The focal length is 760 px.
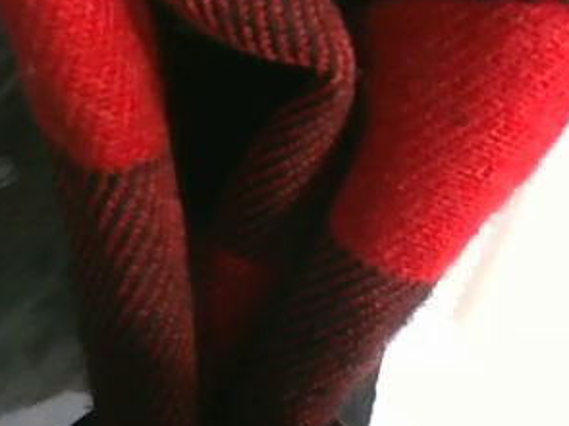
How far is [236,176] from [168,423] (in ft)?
0.075

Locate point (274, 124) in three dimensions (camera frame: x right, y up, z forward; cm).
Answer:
(-0.1, 0.8, 6.7)

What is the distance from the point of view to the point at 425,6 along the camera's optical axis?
6.2 cm

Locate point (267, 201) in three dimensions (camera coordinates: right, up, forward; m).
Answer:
(-0.002, 0.001, 0.068)

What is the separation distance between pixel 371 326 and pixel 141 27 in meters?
0.032

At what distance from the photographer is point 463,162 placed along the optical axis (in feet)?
0.203

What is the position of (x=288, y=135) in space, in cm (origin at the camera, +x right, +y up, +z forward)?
(0.0, 0.7, 6.6)

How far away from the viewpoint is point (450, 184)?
0.205 ft

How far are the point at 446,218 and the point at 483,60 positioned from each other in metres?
0.013

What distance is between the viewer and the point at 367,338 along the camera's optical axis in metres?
0.067

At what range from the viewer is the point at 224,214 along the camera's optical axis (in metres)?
0.069

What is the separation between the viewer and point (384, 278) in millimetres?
65

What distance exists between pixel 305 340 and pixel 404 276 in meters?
0.010

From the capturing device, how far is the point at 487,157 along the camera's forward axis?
0.203ft

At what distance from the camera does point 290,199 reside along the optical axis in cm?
6.8

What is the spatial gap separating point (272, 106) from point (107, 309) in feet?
0.074

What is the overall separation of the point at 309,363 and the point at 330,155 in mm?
19

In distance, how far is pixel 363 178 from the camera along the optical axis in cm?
6.5
